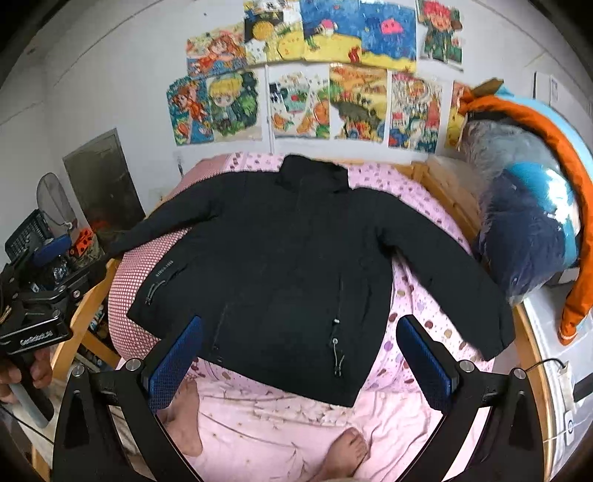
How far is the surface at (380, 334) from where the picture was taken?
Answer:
About 373 mm.
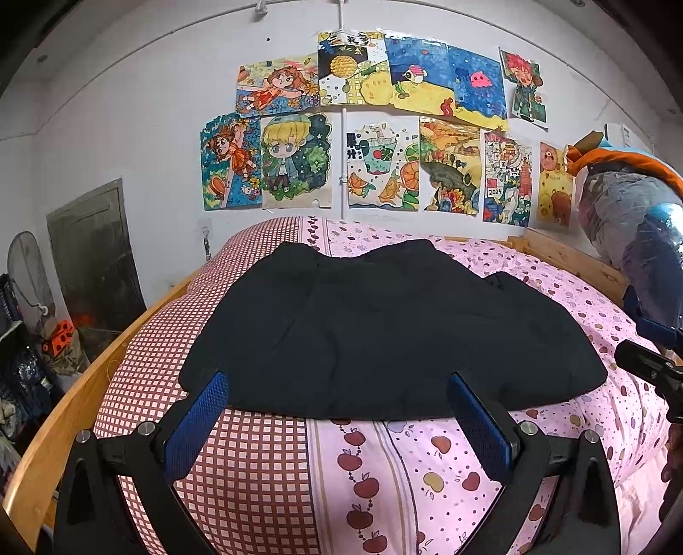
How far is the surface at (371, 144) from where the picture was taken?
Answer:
About 784 mm.
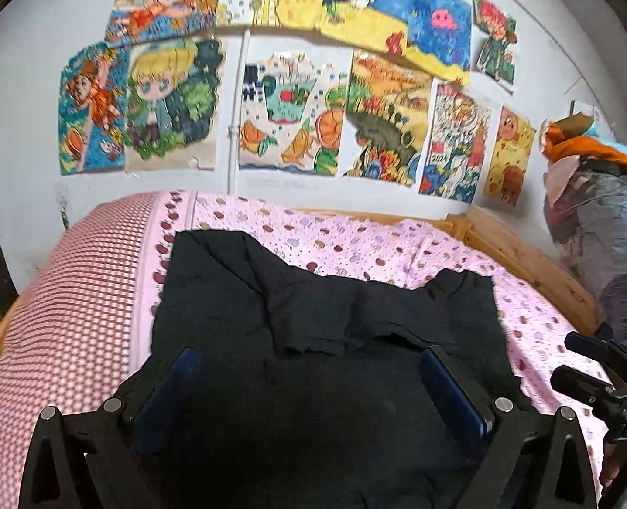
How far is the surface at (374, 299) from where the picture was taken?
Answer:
About 289 mm.
